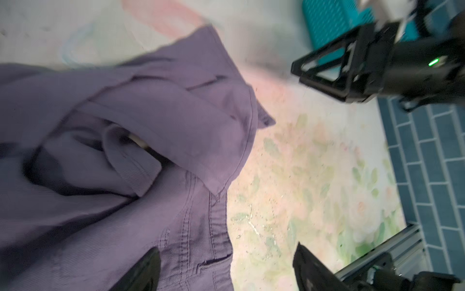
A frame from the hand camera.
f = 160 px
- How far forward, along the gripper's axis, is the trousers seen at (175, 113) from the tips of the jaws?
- ~0.18 m.
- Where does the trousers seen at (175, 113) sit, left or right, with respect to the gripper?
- Left.
